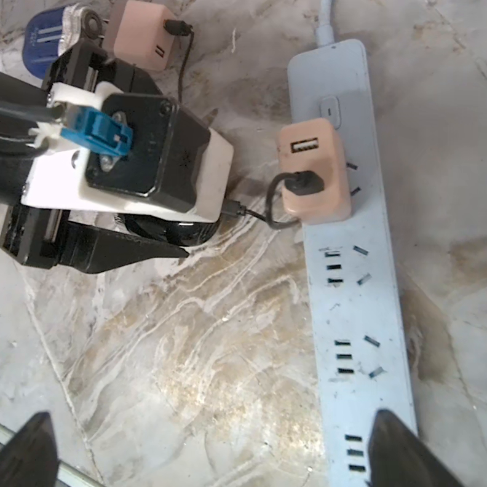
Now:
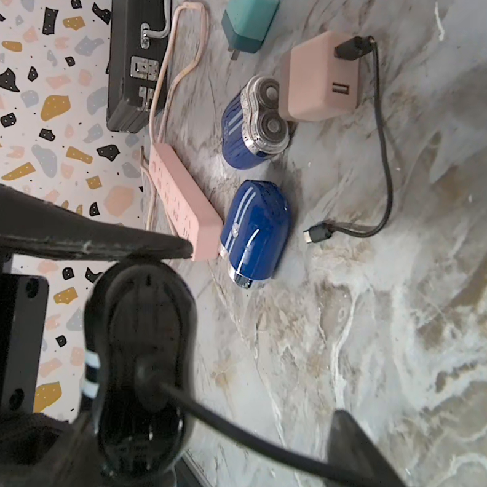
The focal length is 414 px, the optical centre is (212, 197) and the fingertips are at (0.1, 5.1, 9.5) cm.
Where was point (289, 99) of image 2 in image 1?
[115, 41]
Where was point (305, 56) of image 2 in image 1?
[140, 16]
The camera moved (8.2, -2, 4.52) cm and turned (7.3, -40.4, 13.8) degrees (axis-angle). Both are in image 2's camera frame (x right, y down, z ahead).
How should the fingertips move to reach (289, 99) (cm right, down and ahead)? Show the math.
In image 1: (115, 41)
Lens distortion: small
Corrected for the turn = (115, 41) rotated by (-7.3, 40.4, -13.8) degrees = (388, 83)
Disparity in x = 388 - 289 = 99 px
Pixels from centre = 388 - 212 = 176 px
Depth = (focal length · move right - pixels from centre · move ahead) / disparity = (414 · 8.2 - 176 · 4.52) / 99 = (3394.8 - 795.52) / 99 = 2599.28 / 99 = 26.3 cm
Right of the camera ≈ 4.9 cm
Down from the camera ≈ -5.8 cm
From the fingertips = (right, down, depth) - fingertips = (4.9, -5.8, 26.3) - (0.1, 5.1, 9.5) = (4.8, -10.9, 16.8) cm
Between the fingers? no
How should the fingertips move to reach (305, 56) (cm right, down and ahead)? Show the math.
In image 1: (140, 16)
Lens distortion: small
Corrected for the turn = (140, 16) rotated by (-7.3, 40.4, -13.8) degrees = (408, 48)
Disparity in x = 408 - 305 = 103 px
Pixels from centre = 408 - 212 = 196 px
Depth = (focal length · move right - pixels from centre · move ahead) / disparity = (414 · 8.2 - 196 · 4.52) / 103 = (3394.8 - 885.92) / 103 = 2508.88 / 103 = 24.4 cm
Right of the camera ≈ 5.5 cm
Down from the camera ≈ -7.7 cm
From the fingertips = (right, down, depth) - fingertips = (5.5, -7.7, 24.4) - (0.1, 5.1, 9.5) = (5.4, -12.8, 14.9) cm
Between the fingers? no
